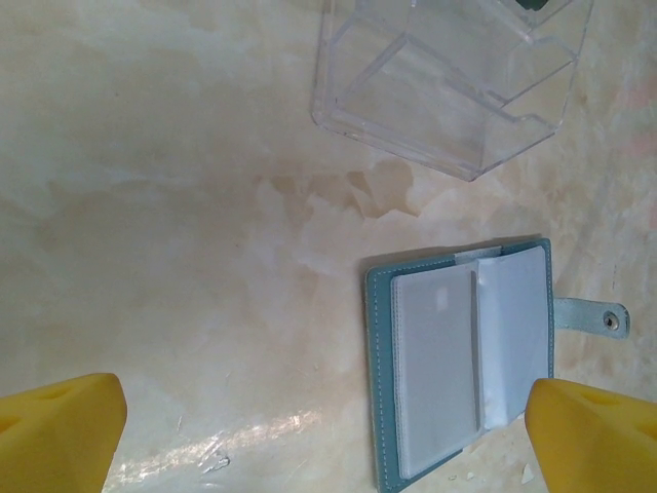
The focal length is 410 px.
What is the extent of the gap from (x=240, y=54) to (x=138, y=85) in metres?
0.039

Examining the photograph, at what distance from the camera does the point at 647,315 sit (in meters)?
0.381

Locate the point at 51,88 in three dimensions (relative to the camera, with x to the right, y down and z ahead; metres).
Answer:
(-0.075, -0.045, 0.111)

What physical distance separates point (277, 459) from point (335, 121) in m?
0.135

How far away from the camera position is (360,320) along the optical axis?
0.177 metres

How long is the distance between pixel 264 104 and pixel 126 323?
0.291 feet

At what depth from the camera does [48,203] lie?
111 mm

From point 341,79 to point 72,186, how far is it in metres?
0.110

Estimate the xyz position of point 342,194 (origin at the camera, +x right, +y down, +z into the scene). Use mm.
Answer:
(9, -23, 169)

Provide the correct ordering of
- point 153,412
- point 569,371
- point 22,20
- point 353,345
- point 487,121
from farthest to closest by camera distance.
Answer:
1. point 569,371
2. point 487,121
3. point 353,345
4. point 153,412
5. point 22,20

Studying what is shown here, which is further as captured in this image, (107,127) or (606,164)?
(606,164)

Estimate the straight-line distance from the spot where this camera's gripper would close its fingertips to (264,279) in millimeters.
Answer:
64

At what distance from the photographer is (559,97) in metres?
0.278

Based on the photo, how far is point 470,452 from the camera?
22.3 centimetres

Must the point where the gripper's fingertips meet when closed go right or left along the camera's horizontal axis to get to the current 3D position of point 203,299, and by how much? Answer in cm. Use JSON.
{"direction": "left", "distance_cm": 4.1}

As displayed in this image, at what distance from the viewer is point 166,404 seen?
0.130 metres

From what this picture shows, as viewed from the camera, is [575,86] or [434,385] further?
[575,86]

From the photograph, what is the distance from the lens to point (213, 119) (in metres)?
0.137

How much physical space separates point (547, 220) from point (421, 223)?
126 mm

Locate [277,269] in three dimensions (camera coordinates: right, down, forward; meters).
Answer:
(-0.017, 0.007, 0.152)

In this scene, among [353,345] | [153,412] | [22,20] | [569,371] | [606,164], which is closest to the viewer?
[22,20]

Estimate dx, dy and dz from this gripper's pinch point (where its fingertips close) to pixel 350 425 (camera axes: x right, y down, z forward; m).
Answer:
(0.012, 0.041, 0.080)

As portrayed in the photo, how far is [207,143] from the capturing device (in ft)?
0.447

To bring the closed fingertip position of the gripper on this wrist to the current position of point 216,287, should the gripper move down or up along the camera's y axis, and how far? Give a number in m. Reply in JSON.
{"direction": "up", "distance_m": 0.022}

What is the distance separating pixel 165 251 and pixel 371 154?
3.81 inches

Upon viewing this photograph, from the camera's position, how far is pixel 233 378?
0.468 feet

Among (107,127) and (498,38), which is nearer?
(107,127)
